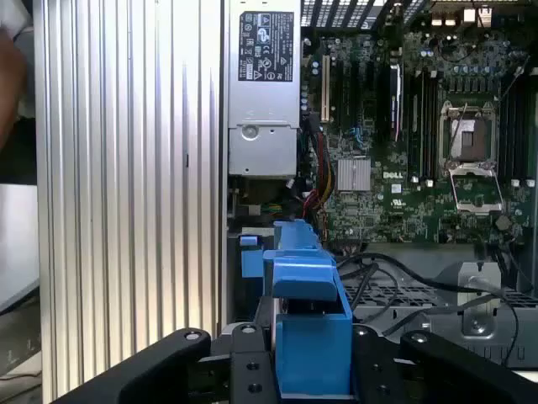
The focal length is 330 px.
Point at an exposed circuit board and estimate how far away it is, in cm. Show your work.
Pixel: (398, 195)
Edges: (417, 34), (417, 241)
Apparent size = 241 - 34 = 207 px
Real size: about 27.6 cm
Depth = focal length * real size / apparent size = 330 * 27.6 / 207 = 44.0 cm
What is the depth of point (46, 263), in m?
0.469
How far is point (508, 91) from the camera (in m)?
0.442
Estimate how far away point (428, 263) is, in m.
0.469
